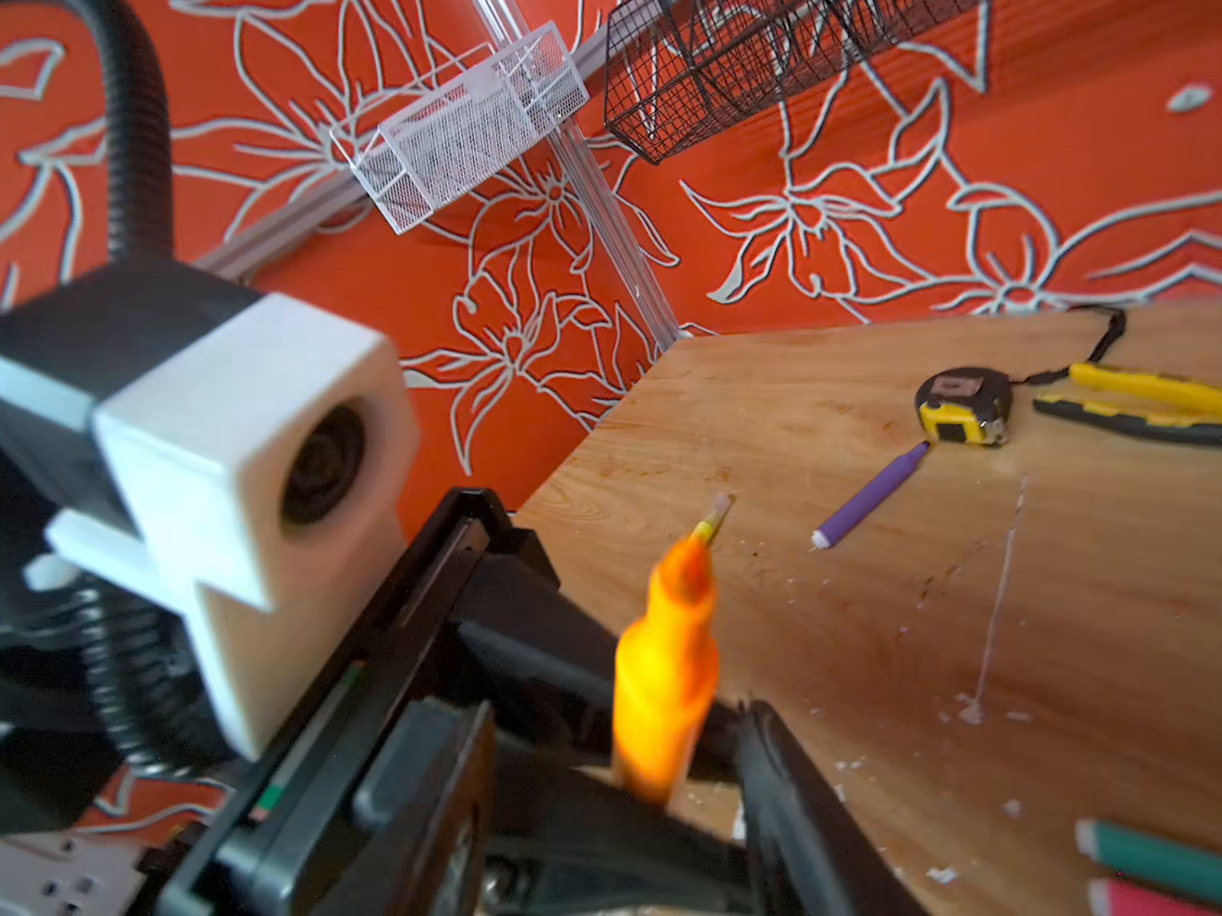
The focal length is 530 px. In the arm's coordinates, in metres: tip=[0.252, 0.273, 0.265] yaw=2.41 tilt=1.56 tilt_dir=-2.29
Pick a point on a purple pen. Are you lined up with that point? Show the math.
Purple pen: pixel (875, 495)
Going straight down, the gripper lands at: (612, 729)
Error right in the picture ~ 0.102 m
Error up in the picture ~ 0.286 m
Picture right, in the arm's axes = (cos(yaw), sin(yaw)) = (cos(2.41), sin(2.41)) = (-0.744, 0.668)
Picture up, in the arm's axes = (-sin(yaw), cos(yaw)) = (-0.668, -0.744)
Move = error right * picture right + error up * picture up = 0.102 * (-0.744, 0.668) + 0.286 * (-0.668, -0.744) = (-0.267, -0.145) m
Goal = tip + move = (0.252, 0.273) + (-0.267, -0.145) = (-0.015, 0.128) m
Length of the move = sqrt((-0.267)**2 + (-0.145)**2) = 0.304 m
Lined up (within 0.02 m)? 0.304 >= 0.02, so no
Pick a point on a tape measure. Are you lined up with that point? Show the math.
Tape measure: pixel (964, 404)
Going straight down, the gripper lands at: (612, 729)
Error right in the picture ~ 0.189 m
Error up in the picture ~ 0.307 m
Picture right, in the arm's axes = (cos(yaw), sin(yaw)) = (cos(2.41), sin(2.41)) = (-0.744, 0.668)
Picture up, in the arm's axes = (-sin(yaw), cos(yaw)) = (-0.668, -0.744)
Move = error right * picture right + error up * picture up = 0.189 * (-0.744, 0.668) + 0.307 * (-0.668, -0.744) = (-0.346, -0.102) m
Goal = tip + move = (0.252, 0.273) + (-0.346, -0.102) = (-0.094, 0.171) m
Length of the move = sqrt((-0.346)**2 + (-0.102)**2) = 0.361 m
Lined up (within 0.02 m)? 0.361 >= 0.02, so no
